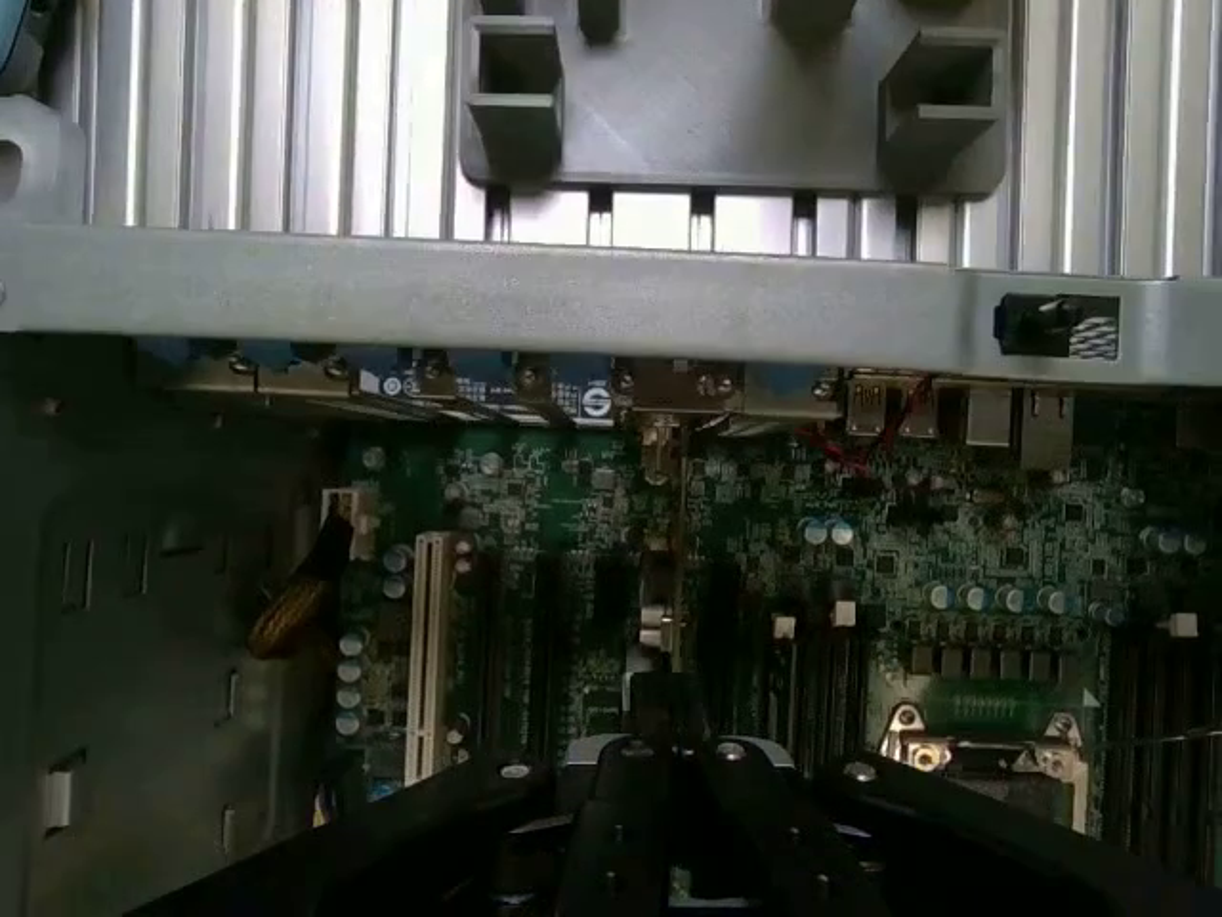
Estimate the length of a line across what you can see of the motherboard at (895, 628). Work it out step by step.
Physical span: about 30.1 cm
Edge pixels: (342, 618), (1208, 635)
Span in pixels = sqrt((1208 - 342)^2 + (635 - 618)^2) = 866 px
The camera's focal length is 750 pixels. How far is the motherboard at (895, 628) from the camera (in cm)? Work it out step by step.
Distance from the camera = focal length * physical span / span in pixels = 750 * 30.1 / 866 = 26.1 cm
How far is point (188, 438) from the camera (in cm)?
18.1
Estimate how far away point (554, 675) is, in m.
0.266
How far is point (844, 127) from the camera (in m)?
0.284
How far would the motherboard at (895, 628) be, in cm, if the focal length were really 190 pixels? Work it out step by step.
Distance from the camera = focal length * physical span / span in pixels = 190 * 30.1 / 866 = 6.6 cm
